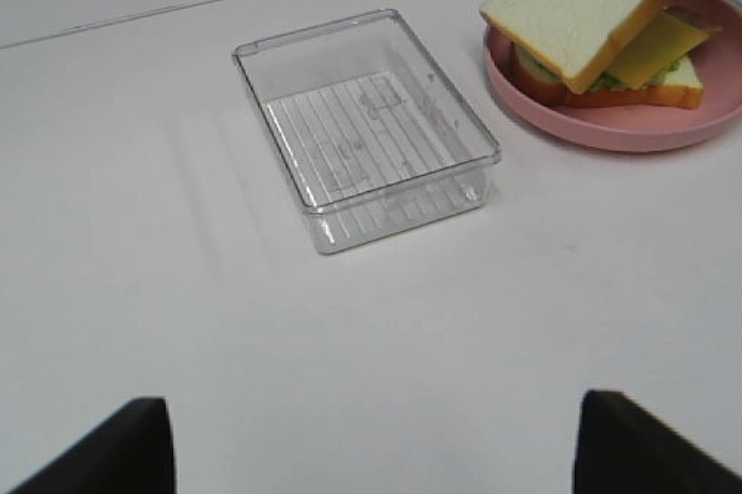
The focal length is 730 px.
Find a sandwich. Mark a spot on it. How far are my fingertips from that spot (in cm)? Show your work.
Where the fingertips would meet: pixel (371, 445), depth: about 12.1 cm
Sandwich: pixel (597, 34), depth: about 49.2 cm
Ahead = object depth - fingertip depth = 49.2 - 12.1 = 37.1 cm
Right of the fingertips: about 15.1 cm
Down from the fingertips: about -17.8 cm
Straight-line distance = sqrt(ahead^2 + right^2 + down^2) = sqrt(37.1^2 + 15.1^2 + (-17.8)^2) = 43.8 cm
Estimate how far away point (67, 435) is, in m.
0.397
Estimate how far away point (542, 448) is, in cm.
38.0
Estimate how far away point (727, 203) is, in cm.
49.1
